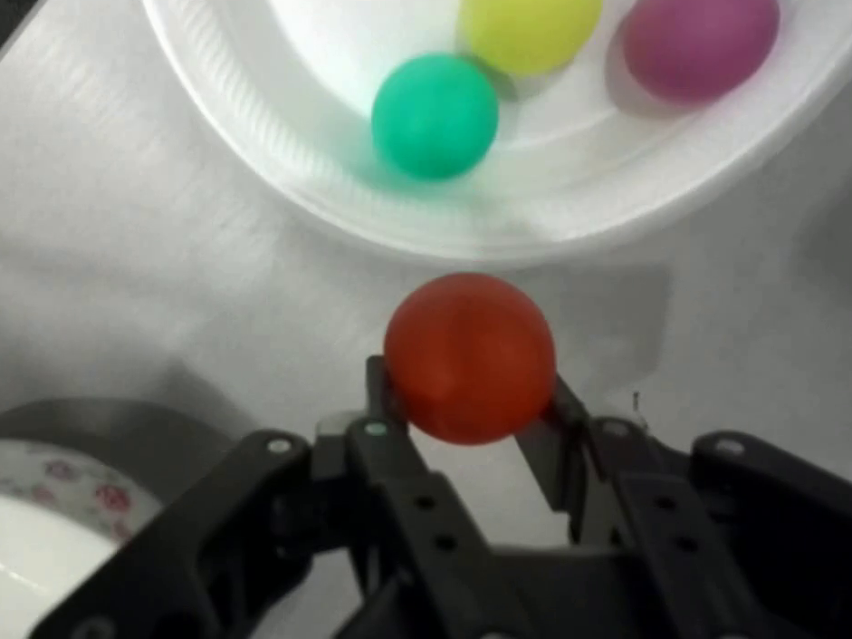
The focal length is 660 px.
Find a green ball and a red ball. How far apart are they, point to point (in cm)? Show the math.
Green ball: pixel (434, 117), depth ~ 19.5 cm
Red ball: pixel (471, 358), depth ~ 14.4 cm
Difference across the image ~ 6.7 cm
Depth difference = 19.5 - 14.4 = 5.1 cm
Distance = sqrt(difference across the image**2 + depth difference**2) = sqrt(6.7**2 + 5.1**2) = 8.4 cm
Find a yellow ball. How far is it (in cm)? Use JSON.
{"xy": [531, 28], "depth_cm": 18.7}
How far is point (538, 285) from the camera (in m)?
0.260
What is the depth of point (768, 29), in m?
0.181
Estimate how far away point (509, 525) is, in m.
0.320
